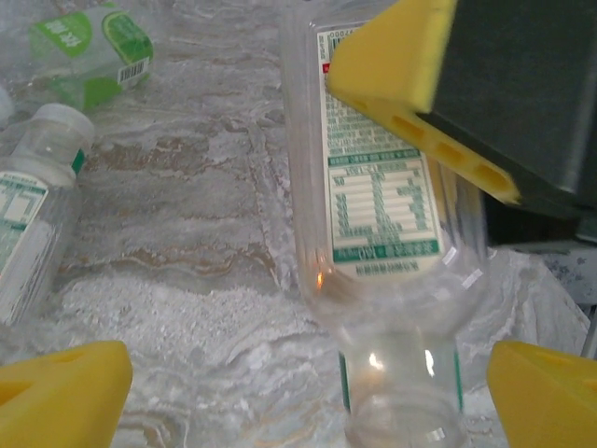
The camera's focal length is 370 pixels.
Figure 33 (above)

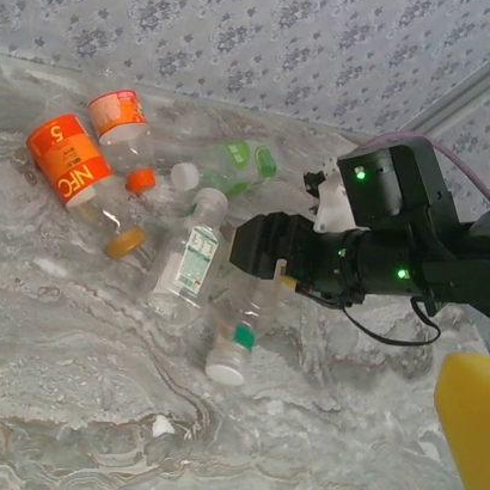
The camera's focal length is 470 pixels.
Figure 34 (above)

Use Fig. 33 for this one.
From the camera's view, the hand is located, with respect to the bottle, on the right.
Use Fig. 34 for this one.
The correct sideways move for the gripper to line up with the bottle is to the left.
